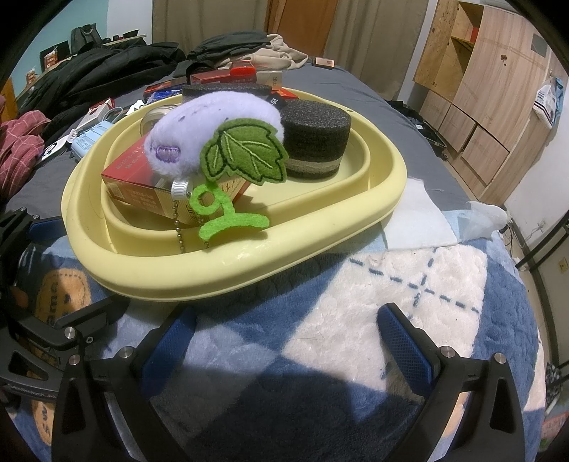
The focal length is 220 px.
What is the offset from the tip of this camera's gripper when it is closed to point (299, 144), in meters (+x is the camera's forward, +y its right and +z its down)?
(0.010, 0.008, -0.102)

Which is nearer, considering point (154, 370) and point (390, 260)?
point (154, 370)

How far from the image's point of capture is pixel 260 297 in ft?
0.36

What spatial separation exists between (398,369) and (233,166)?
0.12 m

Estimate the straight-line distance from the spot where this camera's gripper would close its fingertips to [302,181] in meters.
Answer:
0.09

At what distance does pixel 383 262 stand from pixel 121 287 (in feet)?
0.45

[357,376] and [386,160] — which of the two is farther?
[386,160]

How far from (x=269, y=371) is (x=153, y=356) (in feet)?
0.17

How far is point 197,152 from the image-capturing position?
7.1 cm

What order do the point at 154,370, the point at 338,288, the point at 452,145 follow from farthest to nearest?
the point at 452,145 > the point at 338,288 > the point at 154,370

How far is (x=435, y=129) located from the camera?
132.1 centimetres

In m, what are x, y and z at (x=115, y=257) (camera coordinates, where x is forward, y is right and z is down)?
(0.070, -0.069, 0.007)

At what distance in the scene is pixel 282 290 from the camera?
0.11 m

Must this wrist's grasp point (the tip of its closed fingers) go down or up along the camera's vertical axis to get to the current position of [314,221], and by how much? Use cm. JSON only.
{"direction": "up", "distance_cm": 4.4}

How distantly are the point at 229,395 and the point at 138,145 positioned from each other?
0.524 feet

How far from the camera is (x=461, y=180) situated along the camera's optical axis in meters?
1.19

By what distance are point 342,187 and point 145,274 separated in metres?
0.11

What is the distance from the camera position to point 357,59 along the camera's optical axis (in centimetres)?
115.3

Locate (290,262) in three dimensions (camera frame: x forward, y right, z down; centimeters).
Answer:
(8.9, 0.2, 0.9)

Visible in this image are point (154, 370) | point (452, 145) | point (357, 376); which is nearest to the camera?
point (154, 370)

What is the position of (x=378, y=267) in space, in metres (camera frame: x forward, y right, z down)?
(0.123, 0.055, 0.016)

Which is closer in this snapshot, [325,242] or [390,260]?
[325,242]

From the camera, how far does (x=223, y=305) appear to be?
0.11 meters

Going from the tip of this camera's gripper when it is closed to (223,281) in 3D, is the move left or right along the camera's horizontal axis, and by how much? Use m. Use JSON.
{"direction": "left", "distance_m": 0.024}

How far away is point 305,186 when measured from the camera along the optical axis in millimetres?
155

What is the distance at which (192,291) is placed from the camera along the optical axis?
0.242 ft

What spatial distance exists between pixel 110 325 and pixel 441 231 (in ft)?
0.77
